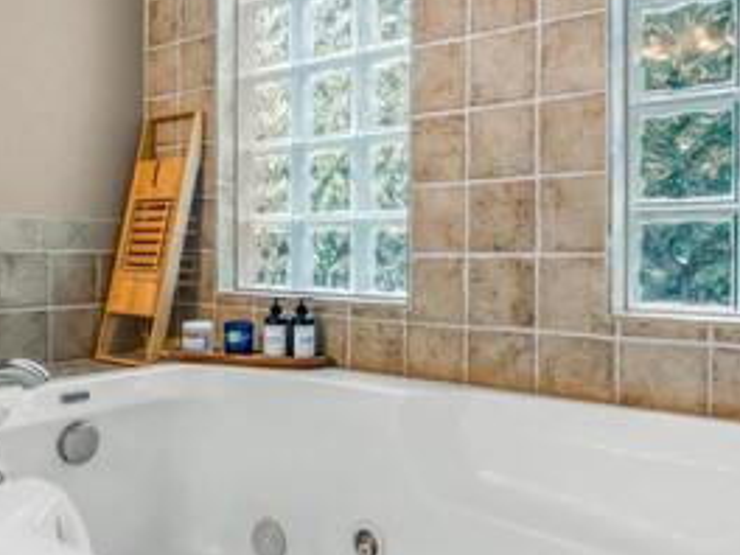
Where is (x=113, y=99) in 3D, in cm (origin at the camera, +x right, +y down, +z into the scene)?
(-75, -52, 211)

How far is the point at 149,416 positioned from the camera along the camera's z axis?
1.65m

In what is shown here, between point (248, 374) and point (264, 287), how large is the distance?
424mm

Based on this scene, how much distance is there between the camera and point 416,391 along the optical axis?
4.89 ft

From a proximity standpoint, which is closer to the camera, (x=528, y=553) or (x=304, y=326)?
(x=528, y=553)

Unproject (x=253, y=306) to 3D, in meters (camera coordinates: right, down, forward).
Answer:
(-0.32, 0.08, 2.02)

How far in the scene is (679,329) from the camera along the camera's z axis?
138 cm

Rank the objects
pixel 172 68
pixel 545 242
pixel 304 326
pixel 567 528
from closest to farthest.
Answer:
pixel 567 528, pixel 545 242, pixel 304 326, pixel 172 68

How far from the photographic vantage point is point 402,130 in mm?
1809

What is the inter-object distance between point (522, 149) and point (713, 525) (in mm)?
751

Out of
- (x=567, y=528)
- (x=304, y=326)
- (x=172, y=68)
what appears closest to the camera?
(x=567, y=528)

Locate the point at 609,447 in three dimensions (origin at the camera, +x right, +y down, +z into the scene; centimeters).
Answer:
(39, 27, 128)

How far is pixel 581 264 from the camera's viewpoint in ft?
4.84

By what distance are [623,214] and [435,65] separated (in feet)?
1.69

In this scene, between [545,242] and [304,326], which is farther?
[304,326]

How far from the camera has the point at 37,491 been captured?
91cm

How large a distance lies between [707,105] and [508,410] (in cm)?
67

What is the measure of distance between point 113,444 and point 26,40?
108 centimetres

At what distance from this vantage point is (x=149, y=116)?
2.17 meters

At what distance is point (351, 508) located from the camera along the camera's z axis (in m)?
1.48

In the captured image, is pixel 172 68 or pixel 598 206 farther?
pixel 172 68

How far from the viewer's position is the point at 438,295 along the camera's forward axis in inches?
65.3

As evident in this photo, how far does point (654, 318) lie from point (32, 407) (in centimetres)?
118
